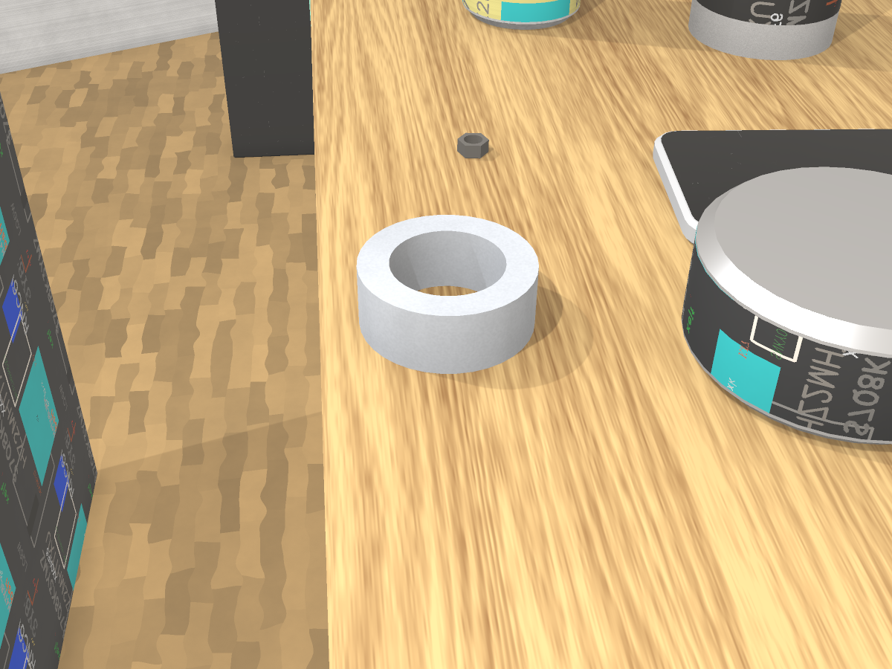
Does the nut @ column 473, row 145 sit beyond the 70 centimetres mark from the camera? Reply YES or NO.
NO.
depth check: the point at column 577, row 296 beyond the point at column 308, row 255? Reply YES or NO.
NO.
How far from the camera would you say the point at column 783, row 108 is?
Around 41.9 centimetres.
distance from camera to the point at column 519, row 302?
Around 28.6 centimetres.
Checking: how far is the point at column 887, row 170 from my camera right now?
Around 36.3 centimetres.
